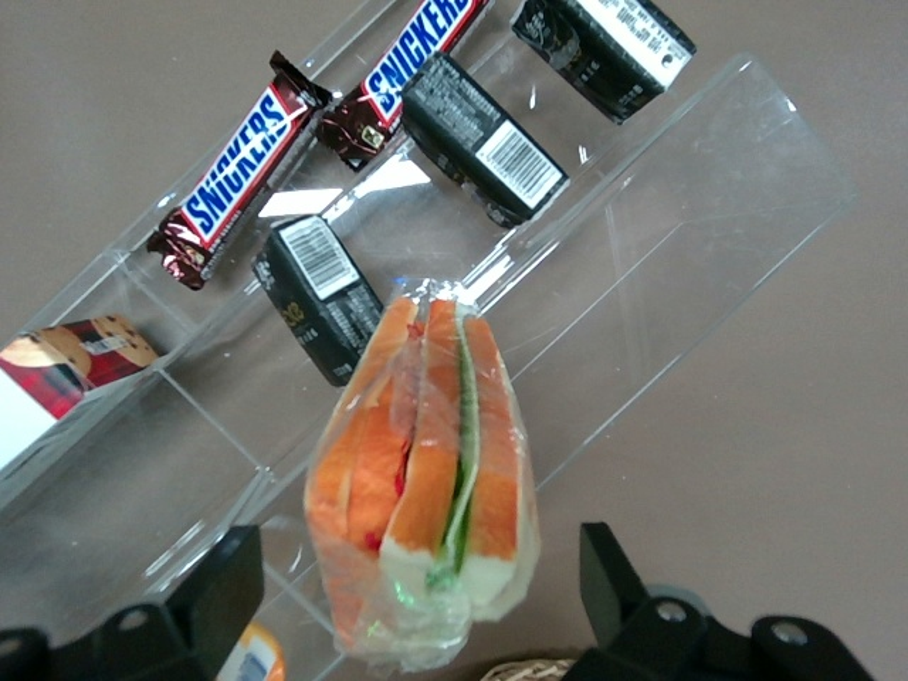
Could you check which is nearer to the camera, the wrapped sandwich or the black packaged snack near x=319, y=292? The wrapped sandwich
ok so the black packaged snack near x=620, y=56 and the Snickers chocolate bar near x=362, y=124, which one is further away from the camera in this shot The Snickers chocolate bar
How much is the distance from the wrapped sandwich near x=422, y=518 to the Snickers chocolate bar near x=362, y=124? 10.1 inches
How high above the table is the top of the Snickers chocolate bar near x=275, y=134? 1.9 inches
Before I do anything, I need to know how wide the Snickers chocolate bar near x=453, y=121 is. 1.5 inches
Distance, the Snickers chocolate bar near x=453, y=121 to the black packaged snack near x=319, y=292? 3.5 inches
